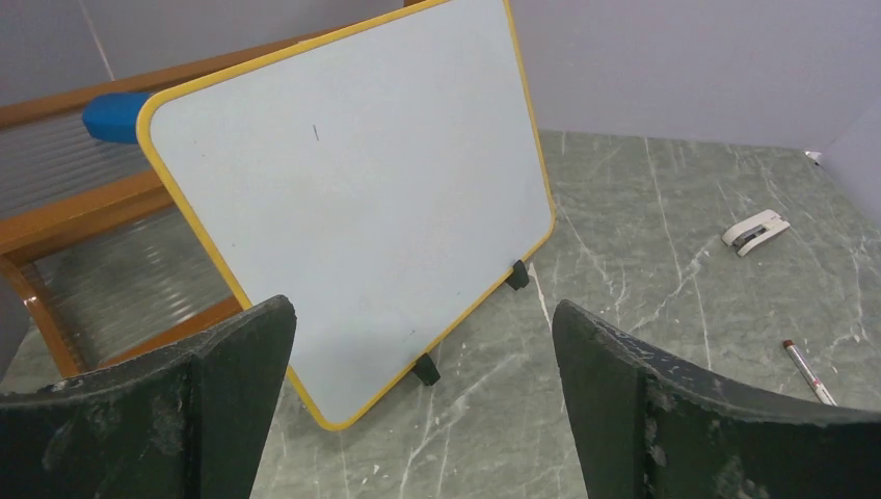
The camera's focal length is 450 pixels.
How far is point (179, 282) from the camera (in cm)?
45.6
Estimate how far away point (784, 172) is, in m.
0.77
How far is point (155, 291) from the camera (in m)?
0.45
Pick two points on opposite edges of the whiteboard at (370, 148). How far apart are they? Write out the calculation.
Actual size: about 28.1 cm
Edge pixels: (304, 43), (472, 309)
Size in the image = sqrt((472 - 304)^2 + (309 - 43)^2) = 315 px
